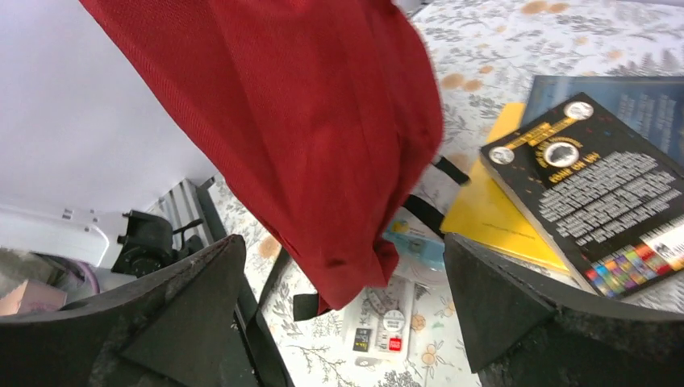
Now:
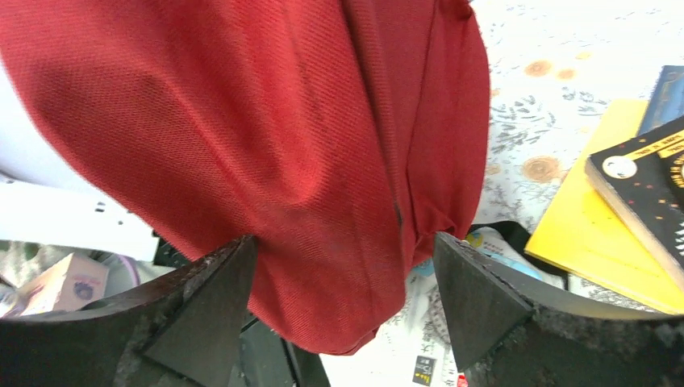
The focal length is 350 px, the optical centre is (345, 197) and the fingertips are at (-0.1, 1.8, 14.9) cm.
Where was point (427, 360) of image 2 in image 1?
[365, 331]
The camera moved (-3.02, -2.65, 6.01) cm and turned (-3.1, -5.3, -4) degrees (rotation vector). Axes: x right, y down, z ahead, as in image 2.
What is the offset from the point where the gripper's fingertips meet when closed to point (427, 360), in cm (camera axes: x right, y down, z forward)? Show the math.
In image 1: (365, 331)
Lens distortion: small
Corrected for the turn = (365, 331) rotated by (3.1, 5.3, 4) degrees = (388, 313)
Disparity in y = 313 - 360 = -47 px
Pixels from centre = 313 - 197 = 116 px
Depth = (focal length * move down - pixels from centre * move ahead) / disparity = (350 * (-2.65) - 116 * 6.01) / (-47) = (-927.5 - 697.16) / (-47) = -1624.66 / (-47) = 34.6 cm
Right of the camera ≈ 8.2 cm
Down from the camera ≈ 16.2 cm
Offset = (right, down, depth) - fingertips = (8.2, 16.2, 34.6) - (-0.1, 1.8, 14.9) = (8.3, 14.4, 19.7) cm
Between the fingers? no
